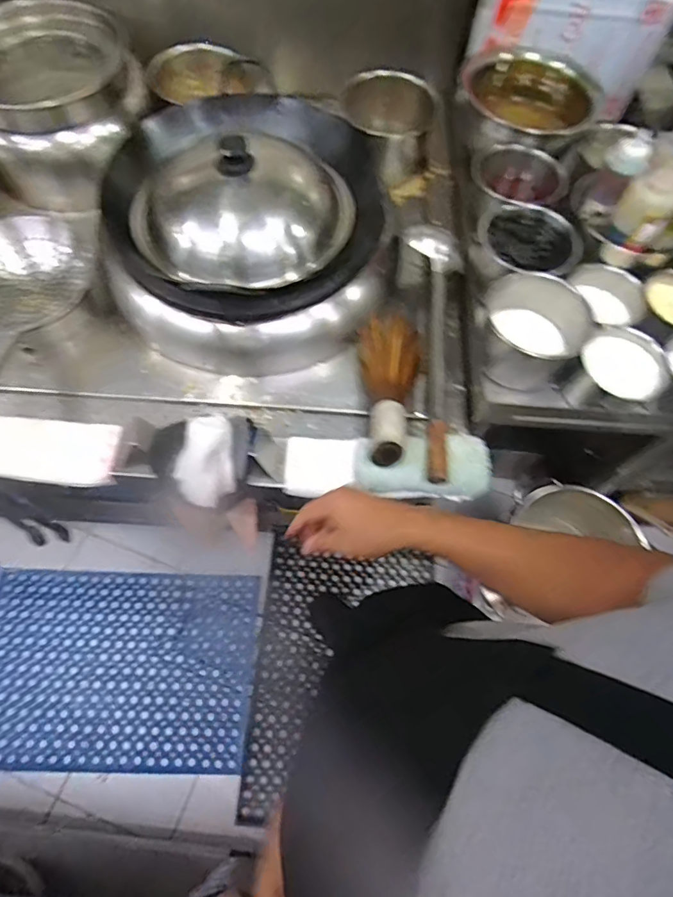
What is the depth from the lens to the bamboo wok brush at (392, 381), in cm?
76.6
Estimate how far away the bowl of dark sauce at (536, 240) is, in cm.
79.3
